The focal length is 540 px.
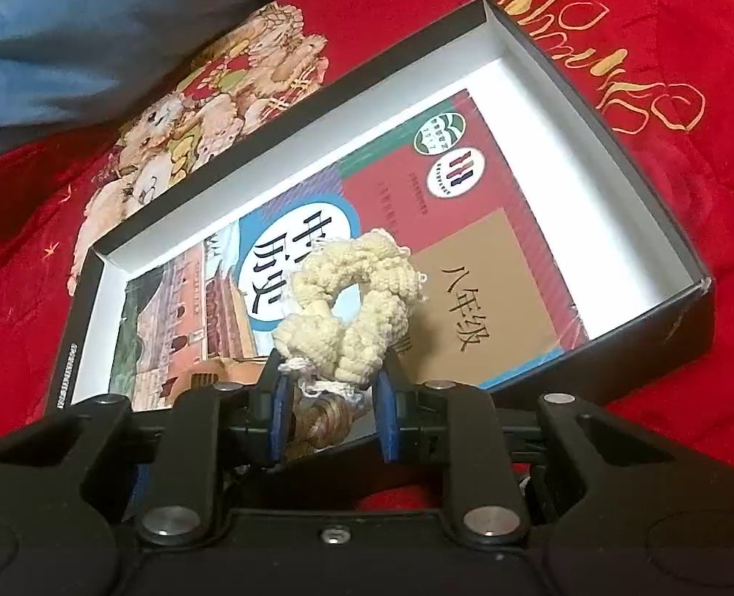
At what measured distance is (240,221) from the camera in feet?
1.09

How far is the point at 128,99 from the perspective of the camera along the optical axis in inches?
22.32

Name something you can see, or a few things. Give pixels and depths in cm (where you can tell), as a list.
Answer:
- cream crocheted scrunchie [350, 309]
- colourful textbook [493, 238]: 22.0 cm

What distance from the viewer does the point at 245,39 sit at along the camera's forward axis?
1.775 feet

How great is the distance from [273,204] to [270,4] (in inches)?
13.87

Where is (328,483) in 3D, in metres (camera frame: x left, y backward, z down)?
(0.011, -0.163, 0.058)

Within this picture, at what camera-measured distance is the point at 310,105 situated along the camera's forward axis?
307 millimetres

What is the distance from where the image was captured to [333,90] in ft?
0.99

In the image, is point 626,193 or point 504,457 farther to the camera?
point 626,193

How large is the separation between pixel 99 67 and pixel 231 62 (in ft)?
0.51

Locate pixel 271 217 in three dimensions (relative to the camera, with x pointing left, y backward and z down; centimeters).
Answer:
(5.6, -31.7, -4.7)

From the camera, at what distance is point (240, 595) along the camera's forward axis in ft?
0.16

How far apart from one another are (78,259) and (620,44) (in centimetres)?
46.1

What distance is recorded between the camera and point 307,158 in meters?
0.32

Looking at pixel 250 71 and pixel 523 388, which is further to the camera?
pixel 250 71

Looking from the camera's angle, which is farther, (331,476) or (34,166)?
(34,166)

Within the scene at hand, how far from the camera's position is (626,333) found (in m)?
0.13
